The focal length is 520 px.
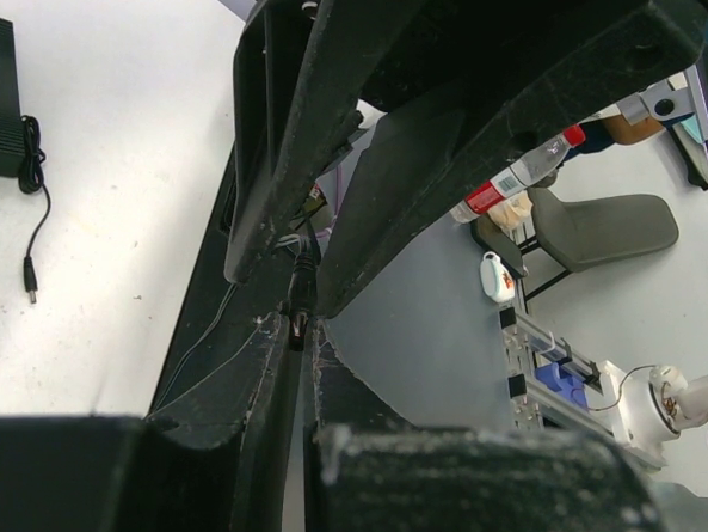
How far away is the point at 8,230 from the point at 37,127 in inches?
3.64

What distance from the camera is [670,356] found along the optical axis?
2210 mm

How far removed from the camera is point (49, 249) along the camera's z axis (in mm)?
384

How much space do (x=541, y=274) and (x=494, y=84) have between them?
8.870ft

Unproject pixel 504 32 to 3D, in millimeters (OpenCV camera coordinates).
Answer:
(37, -57, 129)

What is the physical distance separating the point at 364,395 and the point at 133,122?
1.607 ft

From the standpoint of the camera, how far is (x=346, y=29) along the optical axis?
111 mm

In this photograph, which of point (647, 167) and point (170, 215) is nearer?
point (170, 215)

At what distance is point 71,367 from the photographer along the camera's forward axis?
36.1 centimetres

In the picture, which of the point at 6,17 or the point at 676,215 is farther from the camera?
the point at 676,215

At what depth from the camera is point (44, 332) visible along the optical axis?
0.357 metres

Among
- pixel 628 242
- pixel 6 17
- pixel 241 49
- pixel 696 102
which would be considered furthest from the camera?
pixel 628 242

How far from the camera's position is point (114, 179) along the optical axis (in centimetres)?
45.1

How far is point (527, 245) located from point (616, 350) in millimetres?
601

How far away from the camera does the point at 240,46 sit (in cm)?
16.0

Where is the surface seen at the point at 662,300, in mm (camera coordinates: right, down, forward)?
(1317, 148, 2303)

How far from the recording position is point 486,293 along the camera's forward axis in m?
0.857

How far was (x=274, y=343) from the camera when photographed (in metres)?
0.117

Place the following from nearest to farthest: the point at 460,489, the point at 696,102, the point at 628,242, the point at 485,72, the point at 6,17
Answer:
1. the point at 460,489
2. the point at 485,72
3. the point at 6,17
4. the point at 696,102
5. the point at 628,242

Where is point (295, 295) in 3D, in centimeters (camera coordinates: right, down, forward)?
(-1.8, 0.9, 15.3)

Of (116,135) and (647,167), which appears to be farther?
(647,167)

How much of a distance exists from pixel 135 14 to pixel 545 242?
6.840ft

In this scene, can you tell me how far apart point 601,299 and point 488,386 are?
197.5 centimetres
